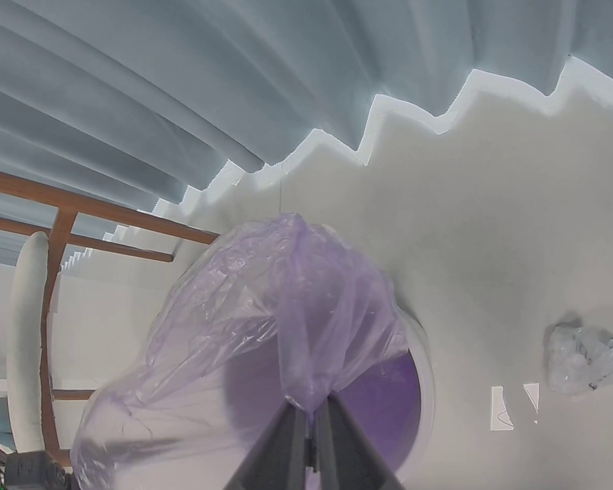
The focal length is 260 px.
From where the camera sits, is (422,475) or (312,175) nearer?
(422,475)

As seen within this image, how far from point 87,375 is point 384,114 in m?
1.87

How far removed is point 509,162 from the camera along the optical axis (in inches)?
14.37

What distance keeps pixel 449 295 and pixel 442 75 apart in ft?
1.17

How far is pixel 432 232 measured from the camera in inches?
16.28

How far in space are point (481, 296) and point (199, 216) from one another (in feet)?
2.48

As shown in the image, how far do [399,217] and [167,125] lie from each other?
1.782ft

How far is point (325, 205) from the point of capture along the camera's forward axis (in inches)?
21.38

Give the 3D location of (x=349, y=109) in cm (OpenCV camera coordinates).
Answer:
(7.7, -24.8, 44.2)

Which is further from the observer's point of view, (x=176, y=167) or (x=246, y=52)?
(x=176, y=167)

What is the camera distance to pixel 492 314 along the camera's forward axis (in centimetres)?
33.2

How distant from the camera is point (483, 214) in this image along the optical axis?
0.37m

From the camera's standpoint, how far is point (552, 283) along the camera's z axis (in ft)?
0.96

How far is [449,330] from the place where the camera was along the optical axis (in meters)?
0.36

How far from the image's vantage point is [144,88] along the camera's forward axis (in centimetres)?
35.6

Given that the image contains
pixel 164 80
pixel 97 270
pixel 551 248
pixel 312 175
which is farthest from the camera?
pixel 97 270

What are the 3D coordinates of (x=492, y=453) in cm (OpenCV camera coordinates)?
(28.4, 31.5, 26.6)

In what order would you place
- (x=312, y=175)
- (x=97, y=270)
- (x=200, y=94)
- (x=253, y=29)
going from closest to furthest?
1. (x=253, y=29)
2. (x=200, y=94)
3. (x=312, y=175)
4. (x=97, y=270)

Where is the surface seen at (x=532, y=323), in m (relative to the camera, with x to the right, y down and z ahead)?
(0.335, 0.112, 0.295)

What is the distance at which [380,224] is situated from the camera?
1.536 feet

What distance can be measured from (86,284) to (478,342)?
1.95m

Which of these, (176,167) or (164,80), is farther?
(176,167)

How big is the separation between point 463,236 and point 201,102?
1.649ft
